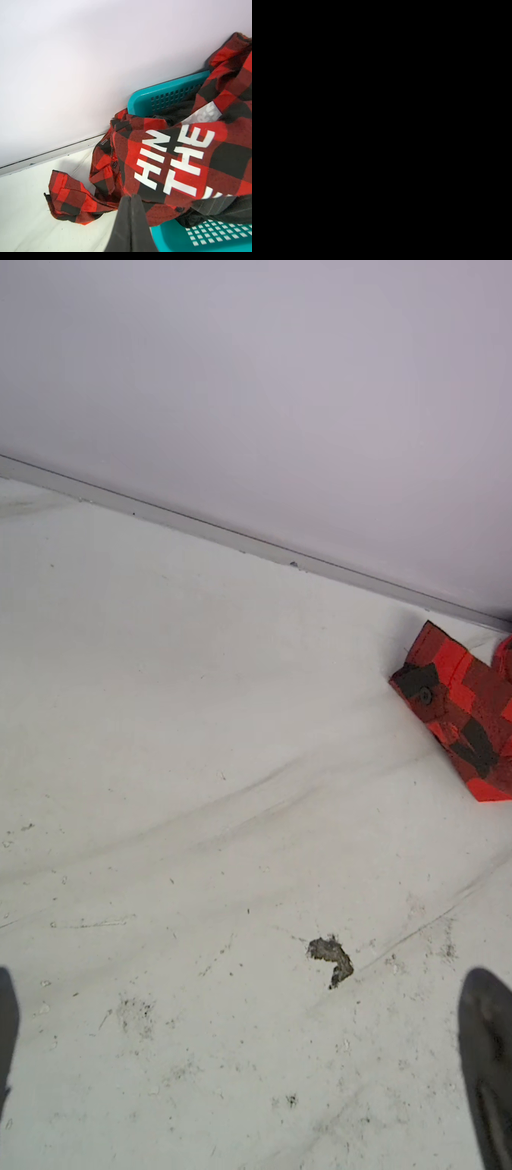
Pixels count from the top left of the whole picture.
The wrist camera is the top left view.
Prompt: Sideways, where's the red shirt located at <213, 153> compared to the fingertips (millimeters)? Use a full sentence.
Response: Seen from the wrist camera, the red shirt located at <213, 153> is offset from the fingertips by 100 millimeters right.

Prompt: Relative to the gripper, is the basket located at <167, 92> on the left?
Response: No.

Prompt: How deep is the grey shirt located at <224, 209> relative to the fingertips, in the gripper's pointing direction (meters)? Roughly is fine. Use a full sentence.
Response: The gripper's remaining advance to be level with the grey shirt located at <224, 209> is 0.07 meters.

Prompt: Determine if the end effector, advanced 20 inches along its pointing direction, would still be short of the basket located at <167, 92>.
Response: No.

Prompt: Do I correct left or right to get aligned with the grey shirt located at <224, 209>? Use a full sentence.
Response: Relative to the gripper, the grey shirt located at <224, 209> is on the right.

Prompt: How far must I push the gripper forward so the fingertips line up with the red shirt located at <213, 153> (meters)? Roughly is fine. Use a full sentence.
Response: Along where the gripper points, the separation between its tips and the red shirt located at <213, 153> is 0.07 meters.

